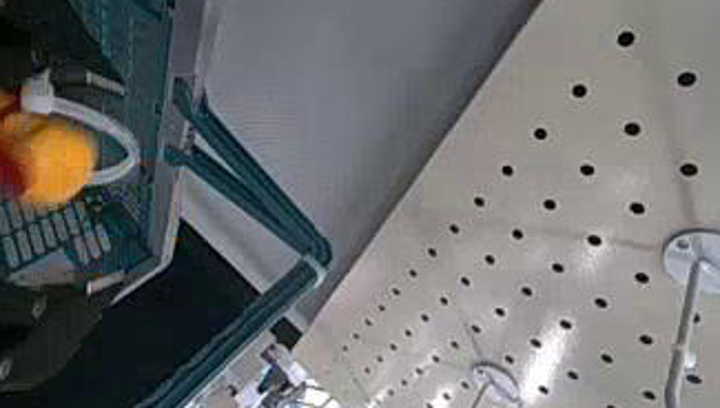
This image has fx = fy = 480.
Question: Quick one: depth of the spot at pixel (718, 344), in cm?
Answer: 25.3

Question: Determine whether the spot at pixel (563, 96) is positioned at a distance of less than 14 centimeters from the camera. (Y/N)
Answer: N

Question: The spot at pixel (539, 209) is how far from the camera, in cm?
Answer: 27.3

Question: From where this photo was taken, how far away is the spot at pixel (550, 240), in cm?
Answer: 27.8

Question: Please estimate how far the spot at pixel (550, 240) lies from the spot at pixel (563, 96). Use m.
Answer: 0.084

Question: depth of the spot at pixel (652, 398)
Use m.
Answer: 0.290

